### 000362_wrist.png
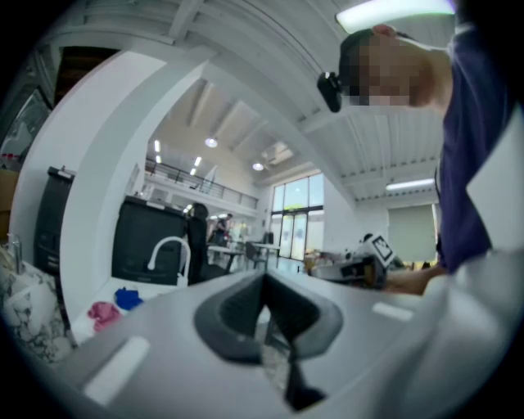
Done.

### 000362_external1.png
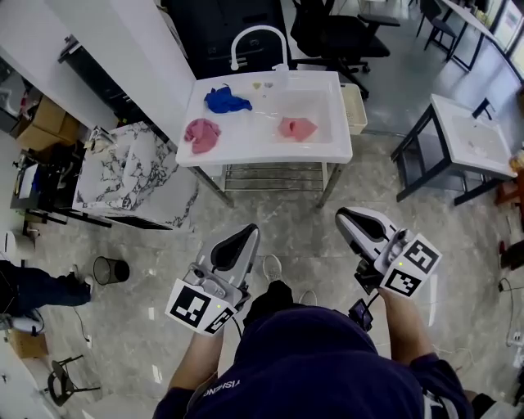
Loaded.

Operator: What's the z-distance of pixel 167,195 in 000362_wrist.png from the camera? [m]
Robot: approximately 4.88 m
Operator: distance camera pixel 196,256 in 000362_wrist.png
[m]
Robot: approximately 1.09 m
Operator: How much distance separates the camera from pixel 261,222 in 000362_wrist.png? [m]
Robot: approximately 7.12 m
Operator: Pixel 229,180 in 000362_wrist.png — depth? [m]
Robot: approximately 6.54 m
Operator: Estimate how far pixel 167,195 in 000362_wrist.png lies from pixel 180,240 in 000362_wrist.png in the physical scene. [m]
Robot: approximately 5.94 m
